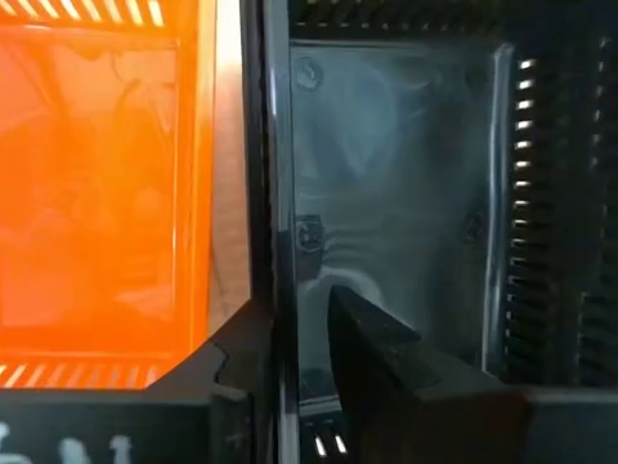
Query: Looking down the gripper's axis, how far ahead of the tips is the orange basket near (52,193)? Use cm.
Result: 6.0 cm.
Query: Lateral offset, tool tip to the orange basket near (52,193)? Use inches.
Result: Left 3.6 in.
